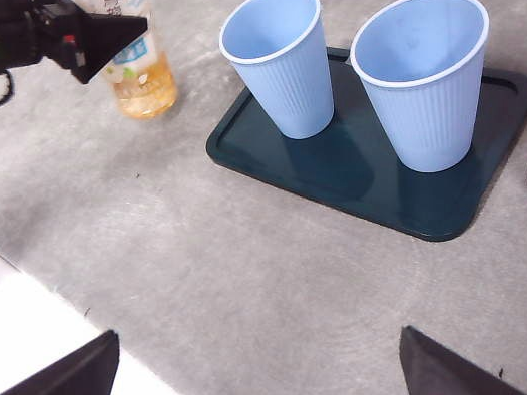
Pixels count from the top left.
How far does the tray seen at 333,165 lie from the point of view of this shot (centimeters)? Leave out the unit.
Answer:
39.7
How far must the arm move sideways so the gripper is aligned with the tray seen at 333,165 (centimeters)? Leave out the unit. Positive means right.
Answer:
6.5
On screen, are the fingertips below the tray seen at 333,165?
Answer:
yes
